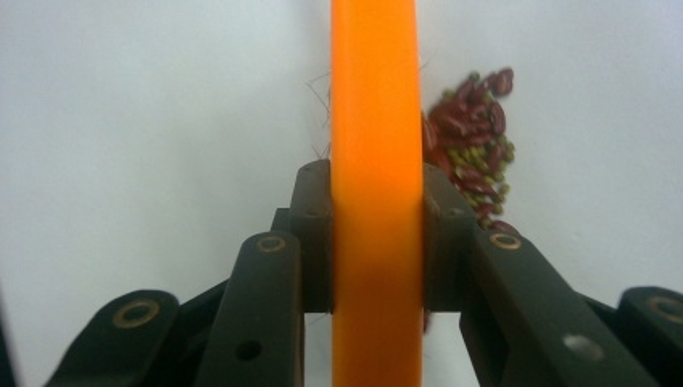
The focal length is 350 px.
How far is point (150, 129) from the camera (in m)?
0.182
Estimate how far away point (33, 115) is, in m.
0.192
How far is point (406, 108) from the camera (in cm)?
8.4
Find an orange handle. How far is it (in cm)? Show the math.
Location: (376, 71)
Endpoints: (332, 193), (421, 193)
Span in the image = 421 - 332 = 89 px
Real span ≈ 2.1 cm
Distance from the camera = focal length × real span / span in the image = 350 × 2.1 / 89 = 8.3 cm
